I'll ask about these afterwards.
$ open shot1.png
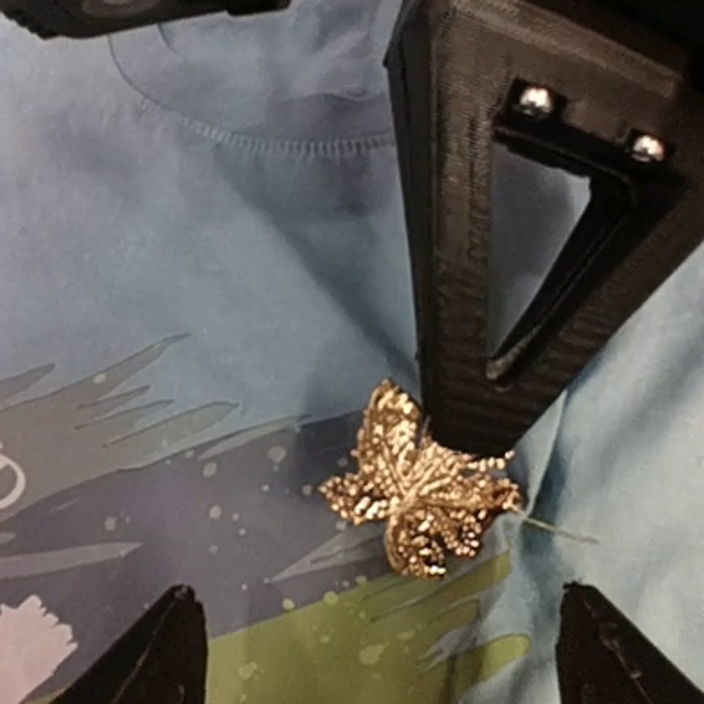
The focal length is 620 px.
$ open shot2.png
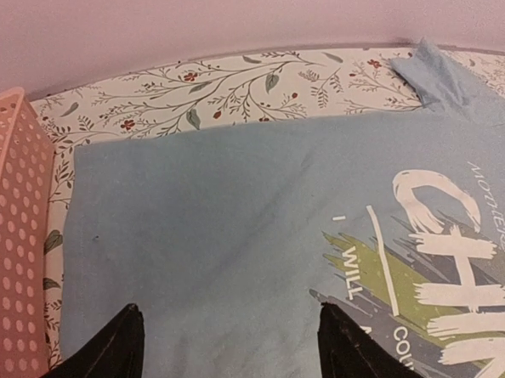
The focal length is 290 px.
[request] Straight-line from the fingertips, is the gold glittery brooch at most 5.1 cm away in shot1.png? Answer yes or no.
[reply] yes
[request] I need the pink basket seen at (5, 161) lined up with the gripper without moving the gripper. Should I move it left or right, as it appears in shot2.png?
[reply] right
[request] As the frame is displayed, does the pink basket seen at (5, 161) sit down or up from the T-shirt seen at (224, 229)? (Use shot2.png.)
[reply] up
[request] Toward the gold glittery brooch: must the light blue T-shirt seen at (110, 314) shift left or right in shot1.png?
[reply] right
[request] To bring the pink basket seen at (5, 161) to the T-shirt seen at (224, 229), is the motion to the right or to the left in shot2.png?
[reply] right
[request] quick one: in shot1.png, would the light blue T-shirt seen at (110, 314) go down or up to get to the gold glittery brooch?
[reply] down
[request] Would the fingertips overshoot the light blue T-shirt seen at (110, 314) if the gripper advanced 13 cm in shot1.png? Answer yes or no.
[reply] yes
